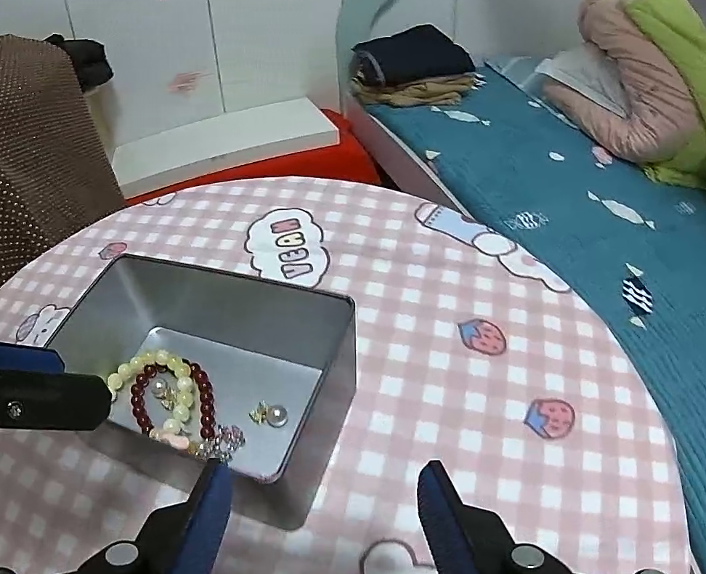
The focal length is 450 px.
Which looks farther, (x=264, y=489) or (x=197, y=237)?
(x=197, y=237)

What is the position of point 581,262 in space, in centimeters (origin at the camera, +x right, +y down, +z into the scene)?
(41.6, -5.7, 74.6)

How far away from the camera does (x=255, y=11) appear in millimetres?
1130

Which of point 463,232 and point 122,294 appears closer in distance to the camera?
point 122,294

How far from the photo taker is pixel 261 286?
0.706 feet

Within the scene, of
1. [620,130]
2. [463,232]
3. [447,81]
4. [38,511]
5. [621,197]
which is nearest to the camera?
[38,511]

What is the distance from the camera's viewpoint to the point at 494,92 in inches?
51.51

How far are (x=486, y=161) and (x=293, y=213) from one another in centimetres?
75.0

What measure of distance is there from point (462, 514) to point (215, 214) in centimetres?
33.5

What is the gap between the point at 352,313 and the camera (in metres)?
0.20

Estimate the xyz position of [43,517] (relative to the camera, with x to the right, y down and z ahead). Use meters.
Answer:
(-0.175, 0.124, 0.183)

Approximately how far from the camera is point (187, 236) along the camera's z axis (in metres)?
0.35

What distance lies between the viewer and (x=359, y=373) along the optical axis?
0.25 metres

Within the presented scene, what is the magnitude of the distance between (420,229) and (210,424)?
0.21 metres

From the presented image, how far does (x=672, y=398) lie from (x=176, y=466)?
2.223 feet

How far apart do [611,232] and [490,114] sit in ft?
1.76

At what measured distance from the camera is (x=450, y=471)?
209mm

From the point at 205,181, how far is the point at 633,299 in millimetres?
999

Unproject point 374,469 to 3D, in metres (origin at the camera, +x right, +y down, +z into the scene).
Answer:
(0.012, 0.091, 0.212)

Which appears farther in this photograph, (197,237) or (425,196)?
(425,196)

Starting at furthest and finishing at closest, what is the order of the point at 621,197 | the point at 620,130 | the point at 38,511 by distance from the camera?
the point at 620,130
the point at 621,197
the point at 38,511

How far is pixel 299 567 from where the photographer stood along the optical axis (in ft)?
0.58

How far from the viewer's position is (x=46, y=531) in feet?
0.58
